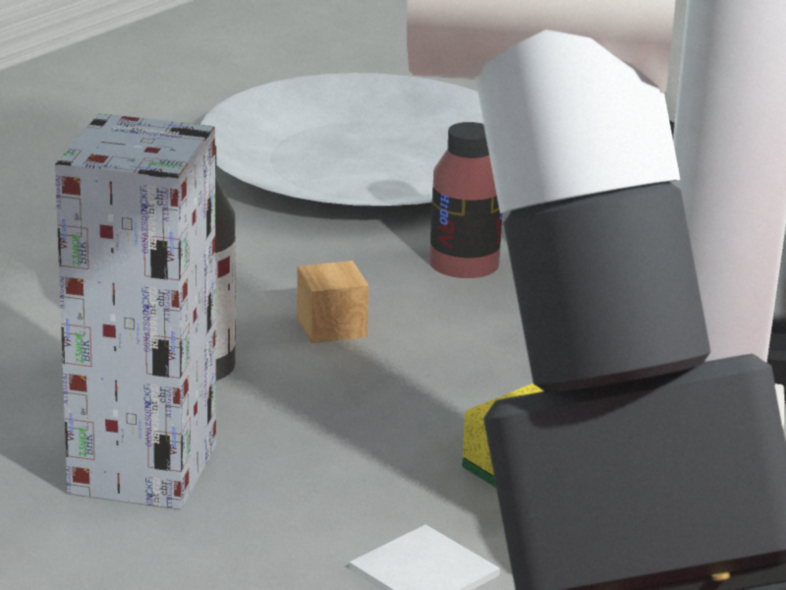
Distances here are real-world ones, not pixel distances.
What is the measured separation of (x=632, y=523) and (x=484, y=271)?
33.16 inches

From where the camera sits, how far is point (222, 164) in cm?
160.4

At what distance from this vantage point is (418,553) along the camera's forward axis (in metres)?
1.204

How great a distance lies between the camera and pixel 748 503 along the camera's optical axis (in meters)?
0.670

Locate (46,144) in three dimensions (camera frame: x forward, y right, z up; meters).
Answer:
(1.685, -0.256, 0.111)

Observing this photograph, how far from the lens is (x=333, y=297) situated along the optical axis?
1409 mm

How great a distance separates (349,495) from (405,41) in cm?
71.6

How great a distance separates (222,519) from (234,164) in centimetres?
44.1

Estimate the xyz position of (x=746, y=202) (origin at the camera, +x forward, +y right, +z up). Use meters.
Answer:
(1.009, 0.156, 0.041)

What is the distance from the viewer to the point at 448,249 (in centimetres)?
150.2

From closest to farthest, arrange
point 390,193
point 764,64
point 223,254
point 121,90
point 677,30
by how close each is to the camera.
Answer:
point 764,64
point 223,254
point 390,193
point 121,90
point 677,30

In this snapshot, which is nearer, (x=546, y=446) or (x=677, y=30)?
(x=546, y=446)

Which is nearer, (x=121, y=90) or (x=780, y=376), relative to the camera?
(x=780, y=376)

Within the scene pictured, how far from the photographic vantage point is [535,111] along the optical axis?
2.172 ft

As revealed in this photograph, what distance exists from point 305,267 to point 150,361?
0.802 ft

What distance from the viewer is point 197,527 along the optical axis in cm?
122.8

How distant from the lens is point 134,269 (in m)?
1.182

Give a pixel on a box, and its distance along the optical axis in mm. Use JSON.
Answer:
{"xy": [138, 308], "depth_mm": 1192}

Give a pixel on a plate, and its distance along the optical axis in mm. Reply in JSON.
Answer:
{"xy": [342, 136], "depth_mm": 1706}
